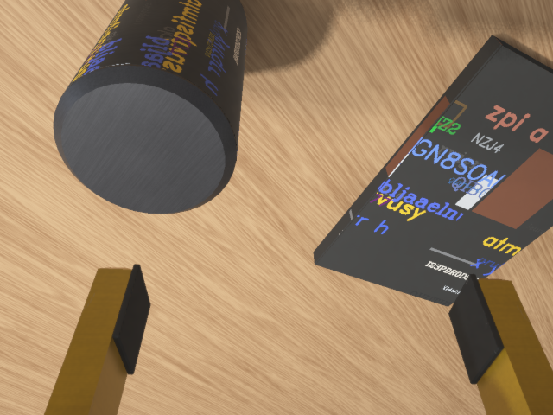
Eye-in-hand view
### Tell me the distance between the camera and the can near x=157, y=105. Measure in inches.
about 5.8 inches

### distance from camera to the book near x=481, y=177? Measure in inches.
about 12.3 inches

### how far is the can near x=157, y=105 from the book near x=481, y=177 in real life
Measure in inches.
about 9.6 inches

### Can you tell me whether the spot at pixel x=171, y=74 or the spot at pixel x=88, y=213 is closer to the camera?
the spot at pixel x=171, y=74

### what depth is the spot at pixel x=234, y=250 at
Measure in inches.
about 15.0 inches

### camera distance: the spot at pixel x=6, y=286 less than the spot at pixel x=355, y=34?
no

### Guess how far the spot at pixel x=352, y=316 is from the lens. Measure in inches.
about 17.8 inches

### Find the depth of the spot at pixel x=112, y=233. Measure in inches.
about 14.4 inches

